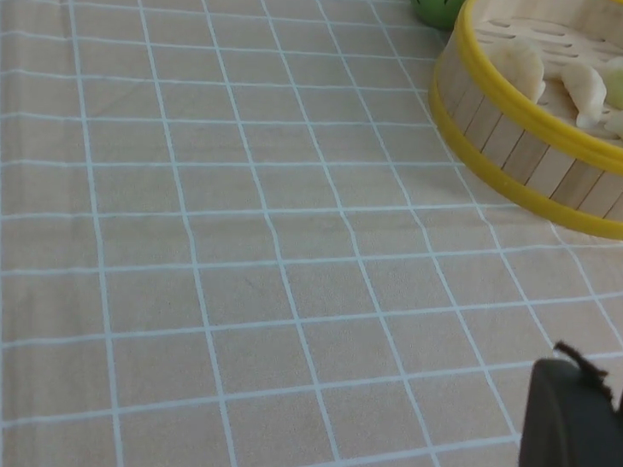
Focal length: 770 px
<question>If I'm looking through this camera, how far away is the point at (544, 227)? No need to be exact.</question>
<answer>~51 cm</answer>
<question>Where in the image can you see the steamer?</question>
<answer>(521, 153)</answer>
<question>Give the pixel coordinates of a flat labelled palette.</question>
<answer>I'd need a view that shows the flat labelled palette, and this one doesn't.</answer>
